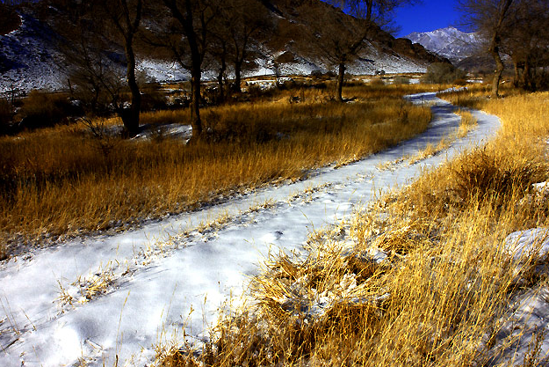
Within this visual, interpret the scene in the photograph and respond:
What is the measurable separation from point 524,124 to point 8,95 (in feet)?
105

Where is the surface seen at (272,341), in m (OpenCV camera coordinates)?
(-0.01, 0.88, 1.61)

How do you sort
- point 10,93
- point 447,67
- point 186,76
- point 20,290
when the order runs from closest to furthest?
1. point 20,290
2. point 10,93
3. point 447,67
4. point 186,76

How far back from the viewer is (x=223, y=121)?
986 centimetres

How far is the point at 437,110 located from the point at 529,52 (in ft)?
34.1

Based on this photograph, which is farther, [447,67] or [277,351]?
[447,67]

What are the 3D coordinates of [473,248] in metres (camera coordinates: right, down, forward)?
(1.51, 0.49, 2.15)

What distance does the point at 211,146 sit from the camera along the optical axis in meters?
6.94

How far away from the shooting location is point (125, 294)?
220 centimetres

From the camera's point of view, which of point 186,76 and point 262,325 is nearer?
point 262,325

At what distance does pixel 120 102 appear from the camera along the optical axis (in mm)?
13388

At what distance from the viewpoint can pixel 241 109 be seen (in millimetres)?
14364

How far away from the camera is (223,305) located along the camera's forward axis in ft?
6.34

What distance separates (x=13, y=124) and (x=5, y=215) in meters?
15.1

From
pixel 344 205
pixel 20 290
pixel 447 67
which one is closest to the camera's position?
pixel 20 290

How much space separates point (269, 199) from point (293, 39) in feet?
265

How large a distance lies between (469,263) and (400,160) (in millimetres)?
4440

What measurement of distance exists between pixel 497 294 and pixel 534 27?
22283 millimetres

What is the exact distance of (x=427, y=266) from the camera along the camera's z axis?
1906 millimetres

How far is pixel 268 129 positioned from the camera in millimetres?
9036

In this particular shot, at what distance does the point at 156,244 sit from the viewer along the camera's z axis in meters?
2.94

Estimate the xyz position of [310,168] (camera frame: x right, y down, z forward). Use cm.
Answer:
(76, -31, 596)

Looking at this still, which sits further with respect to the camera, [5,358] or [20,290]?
[20,290]
